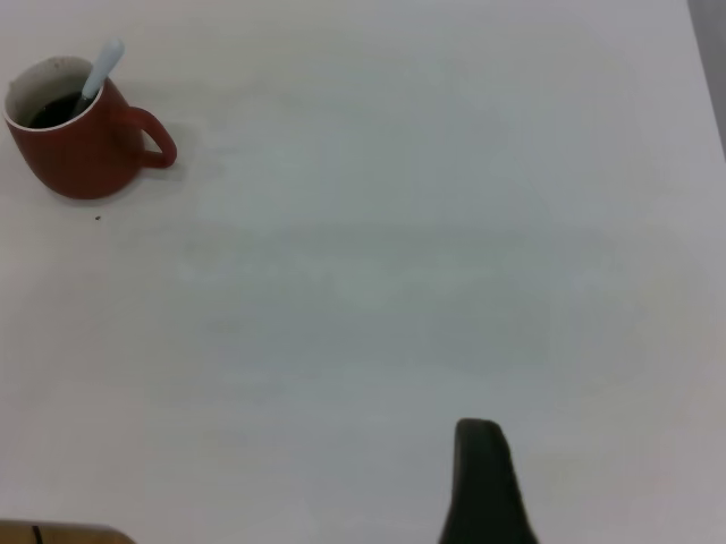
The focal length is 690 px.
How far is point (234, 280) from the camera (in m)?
0.535
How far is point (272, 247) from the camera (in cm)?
54.8
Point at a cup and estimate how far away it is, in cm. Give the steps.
Location: (79, 142)
Opposite edges: (37, 176), (120, 93)
Size in the image = sqrt((120 - 37)**2 + (176 - 93)**2) = 117 px
Real size ~ 9.4 cm
Distance = focal length * real size / size in the image = 690 * 9.4 / 117 = 55.4 cm
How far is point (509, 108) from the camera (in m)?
0.612
